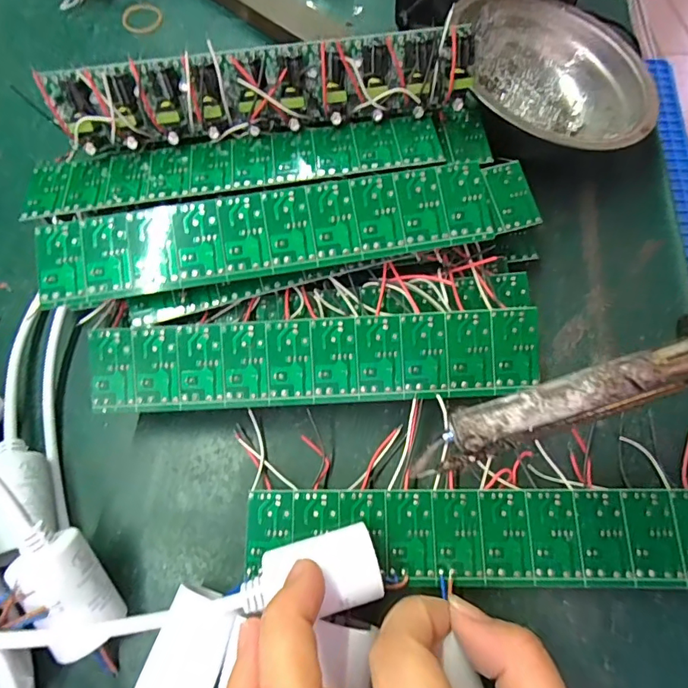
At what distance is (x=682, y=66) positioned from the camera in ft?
4.640

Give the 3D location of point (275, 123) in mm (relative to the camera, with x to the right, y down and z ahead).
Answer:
(-36, -116, 242)

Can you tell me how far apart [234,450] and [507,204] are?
0.185 meters

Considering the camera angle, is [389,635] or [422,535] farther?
[422,535]

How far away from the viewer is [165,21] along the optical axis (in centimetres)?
36.4

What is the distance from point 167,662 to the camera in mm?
175

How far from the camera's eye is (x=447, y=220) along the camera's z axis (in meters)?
0.213

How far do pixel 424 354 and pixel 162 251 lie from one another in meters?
0.127

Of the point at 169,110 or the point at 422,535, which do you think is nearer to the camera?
the point at 422,535

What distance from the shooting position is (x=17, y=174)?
1.014 ft

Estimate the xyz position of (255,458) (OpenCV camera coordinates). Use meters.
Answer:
(-0.044, 0.056, 0.228)

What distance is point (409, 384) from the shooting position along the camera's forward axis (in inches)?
8.31

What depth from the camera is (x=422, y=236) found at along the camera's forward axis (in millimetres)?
211

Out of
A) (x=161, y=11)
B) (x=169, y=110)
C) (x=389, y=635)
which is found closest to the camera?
(x=389, y=635)

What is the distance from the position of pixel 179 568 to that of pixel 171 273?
13.5 cm

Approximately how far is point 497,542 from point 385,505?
0.164 feet

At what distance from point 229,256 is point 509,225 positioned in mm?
138

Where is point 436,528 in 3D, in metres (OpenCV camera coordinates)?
(0.041, 0.081, 0.202)

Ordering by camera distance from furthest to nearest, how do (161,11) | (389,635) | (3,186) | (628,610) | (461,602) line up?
(161,11) > (3,186) > (628,610) > (461,602) > (389,635)

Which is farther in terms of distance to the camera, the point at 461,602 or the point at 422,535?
the point at 422,535

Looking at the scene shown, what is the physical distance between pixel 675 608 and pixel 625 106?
0.274 m

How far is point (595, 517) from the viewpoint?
0.201 meters

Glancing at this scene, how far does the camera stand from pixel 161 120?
0.733 ft
